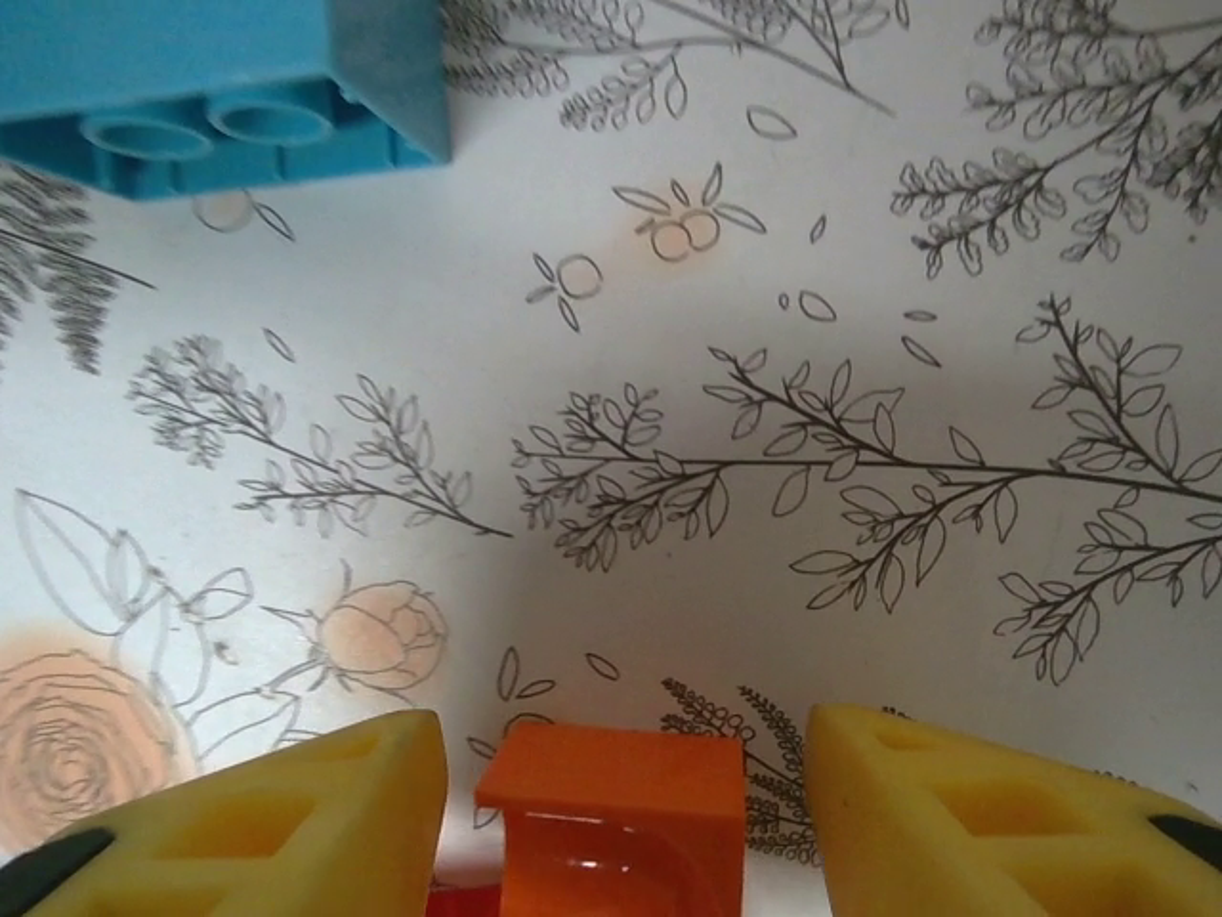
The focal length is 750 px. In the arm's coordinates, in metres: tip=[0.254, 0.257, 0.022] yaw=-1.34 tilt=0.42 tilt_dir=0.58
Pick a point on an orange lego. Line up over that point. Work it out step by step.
Orange lego: pixel (625, 822)
Where the gripper would land: (626, 742)
Gap right in the image ~ 0.001 m
Gap up in the image ~ -0.005 m
Image right, in the arm's axes = (cos(yaw), sin(yaw)) = (cos(-1.34), sin(-1.34)) = (0.229, -0.973)
Image up, in the arm's axes = (-sin(yaw), cos(yaw)) = (0.973, 0.229)
Move = gap right * image right + gap up * image up = 0.001 * (0.229, -0.973) + (-0.005) * (0.973, 0.229) = (-0.005, -0.002) m
New position = tip + move = (0.254, 0.257) + (-0.005, -0.002) = (0.249, 0.255) m
Length of the move = sqrt((-0.005)**2 + (-0.002)**2) = 0.005 m
Lined up before the move (within 0.02 m)? 0.005 < 0.02, so yes
